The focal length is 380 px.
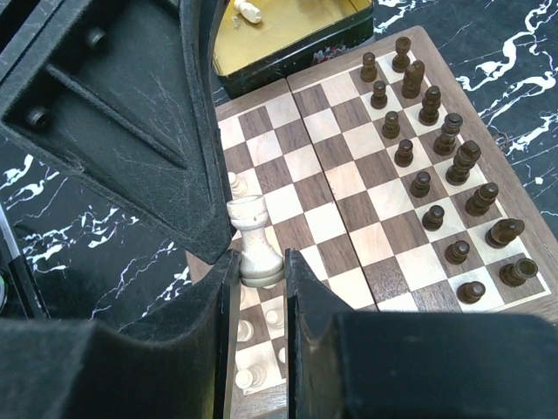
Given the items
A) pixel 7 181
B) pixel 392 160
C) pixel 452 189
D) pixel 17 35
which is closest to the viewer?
pixel 17 35

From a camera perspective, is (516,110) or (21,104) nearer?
(21,104)

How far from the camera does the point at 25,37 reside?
0.101 metres

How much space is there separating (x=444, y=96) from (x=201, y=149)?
0.290 meters

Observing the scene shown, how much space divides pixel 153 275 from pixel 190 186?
0.908ft

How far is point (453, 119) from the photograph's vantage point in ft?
0.917

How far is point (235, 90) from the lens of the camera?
0.385 m

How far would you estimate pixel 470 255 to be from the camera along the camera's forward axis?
28.9 cm

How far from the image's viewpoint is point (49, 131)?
11.5 cm

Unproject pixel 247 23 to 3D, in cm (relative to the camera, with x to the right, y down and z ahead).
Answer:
(-3.8, -22.2, 45.2)

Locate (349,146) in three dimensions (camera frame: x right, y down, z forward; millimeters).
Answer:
(64, -57, 343)

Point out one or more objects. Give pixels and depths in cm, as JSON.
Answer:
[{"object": "board", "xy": [322, 175], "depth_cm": 34.0}, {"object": "pale rook", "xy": [255, 236], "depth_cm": 13.4}]

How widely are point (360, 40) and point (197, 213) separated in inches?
13.08

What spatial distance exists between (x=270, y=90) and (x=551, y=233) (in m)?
0.275

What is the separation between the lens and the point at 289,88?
37.9cm

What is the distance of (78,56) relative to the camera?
11.2cm

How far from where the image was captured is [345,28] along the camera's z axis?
0.364m

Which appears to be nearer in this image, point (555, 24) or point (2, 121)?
point (2, 121)
